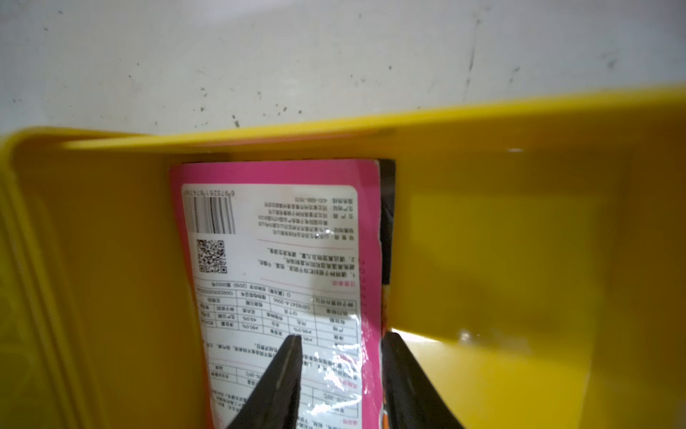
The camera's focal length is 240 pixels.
Say the depth of the spot at column 299, row 262. Answer in mm. 108mm
Give the depth of the spot at column 298, row 165 relative to the camera. Answer in mm. 98mm
Next, the distance between the spot at column 299, row 262 and the pink-edged seed bag at pixel column 278, row 260. Answer in mm. 11mm
The spot at column 360, row 112 — depth in mm? 99mm
